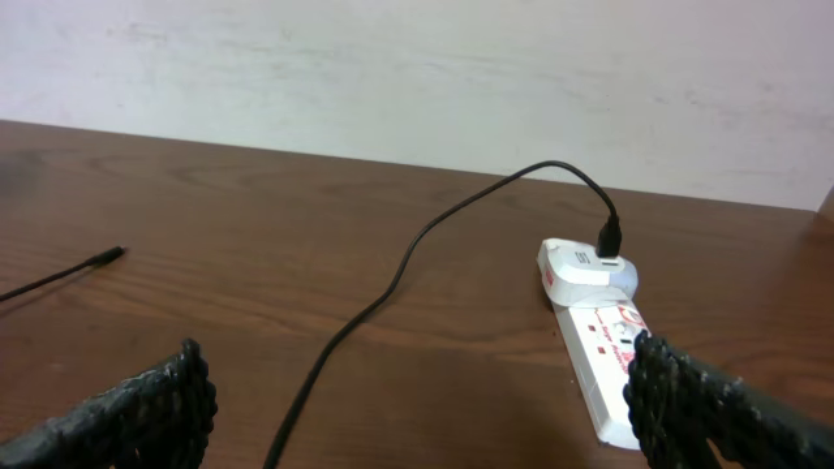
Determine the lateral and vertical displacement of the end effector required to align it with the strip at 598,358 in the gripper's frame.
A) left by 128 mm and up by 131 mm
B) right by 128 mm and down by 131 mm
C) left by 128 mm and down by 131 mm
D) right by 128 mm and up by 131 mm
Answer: B)
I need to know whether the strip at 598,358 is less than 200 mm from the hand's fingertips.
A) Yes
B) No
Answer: B)
